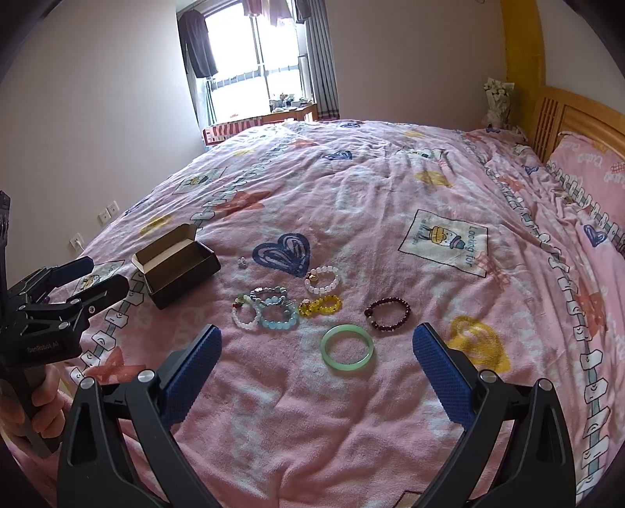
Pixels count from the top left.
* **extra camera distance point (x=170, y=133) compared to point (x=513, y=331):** 1346 mm.
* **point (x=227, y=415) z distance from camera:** 250 mm.
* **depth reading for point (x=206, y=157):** 1057 mm.
